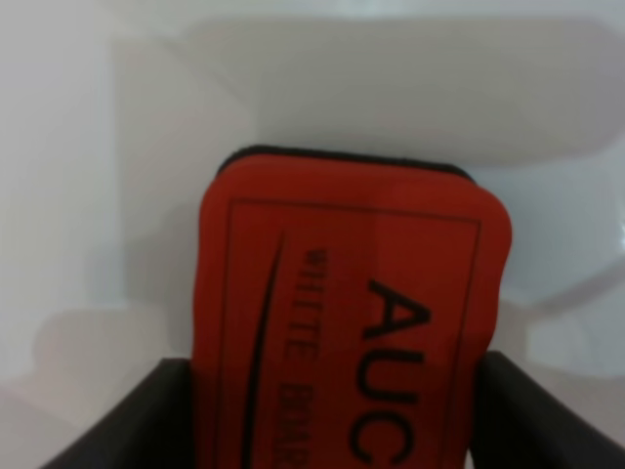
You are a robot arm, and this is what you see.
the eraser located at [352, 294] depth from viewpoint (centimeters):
10.8
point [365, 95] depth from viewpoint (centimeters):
12.3
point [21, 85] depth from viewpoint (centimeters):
12.0
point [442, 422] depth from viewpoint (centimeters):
11.3
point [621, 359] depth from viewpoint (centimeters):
14.2
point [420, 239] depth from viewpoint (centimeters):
10.6
